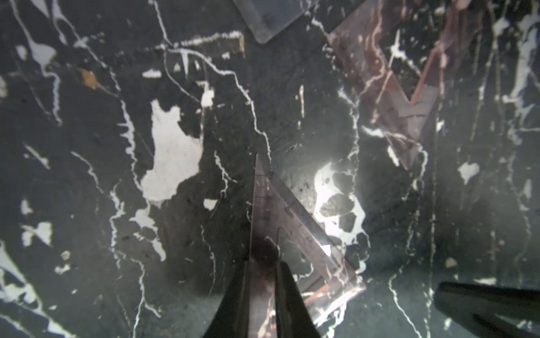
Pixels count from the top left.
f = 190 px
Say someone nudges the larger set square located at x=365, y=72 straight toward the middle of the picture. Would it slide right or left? Left.
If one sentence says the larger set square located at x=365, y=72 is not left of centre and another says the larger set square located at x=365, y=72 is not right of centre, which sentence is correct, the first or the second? The first.
